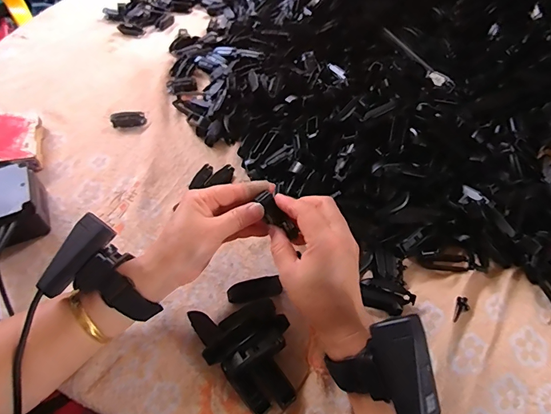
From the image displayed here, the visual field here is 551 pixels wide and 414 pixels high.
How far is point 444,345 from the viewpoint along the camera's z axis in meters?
0.37

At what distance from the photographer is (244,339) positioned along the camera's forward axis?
33.9cm

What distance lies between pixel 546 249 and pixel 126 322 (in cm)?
44.9

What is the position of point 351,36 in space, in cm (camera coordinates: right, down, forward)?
(13.7, -30.7, 68.4)

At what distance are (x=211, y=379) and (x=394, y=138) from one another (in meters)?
0.33

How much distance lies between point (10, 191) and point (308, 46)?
49.8cm

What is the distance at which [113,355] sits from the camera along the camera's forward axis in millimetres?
360

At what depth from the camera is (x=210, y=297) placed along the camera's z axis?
39.8cm

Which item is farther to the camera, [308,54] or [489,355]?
[308,54]

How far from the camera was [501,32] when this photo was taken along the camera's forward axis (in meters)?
0.62

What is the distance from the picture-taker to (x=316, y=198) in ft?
1.13

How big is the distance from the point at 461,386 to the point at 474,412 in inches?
0.86

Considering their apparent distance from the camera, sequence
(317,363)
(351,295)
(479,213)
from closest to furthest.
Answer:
(351,295) < (317,363) < (479,213)

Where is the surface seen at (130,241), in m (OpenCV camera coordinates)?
(-0.166, 0.040, 0.434)

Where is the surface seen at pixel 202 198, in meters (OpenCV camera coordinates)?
(-0.067, -0.008, 0.351)

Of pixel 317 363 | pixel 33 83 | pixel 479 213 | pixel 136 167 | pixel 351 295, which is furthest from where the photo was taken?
pixel 33 83

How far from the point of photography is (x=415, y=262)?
0.43 metres

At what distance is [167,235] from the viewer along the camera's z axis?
0.33 m

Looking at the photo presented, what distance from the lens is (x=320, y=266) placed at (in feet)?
1.00

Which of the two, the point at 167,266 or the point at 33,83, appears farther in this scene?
the point at 33,83

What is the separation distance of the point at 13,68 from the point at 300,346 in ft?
2.26

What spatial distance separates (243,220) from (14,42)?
687 mm

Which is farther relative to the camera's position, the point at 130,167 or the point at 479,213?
the point at 130,167
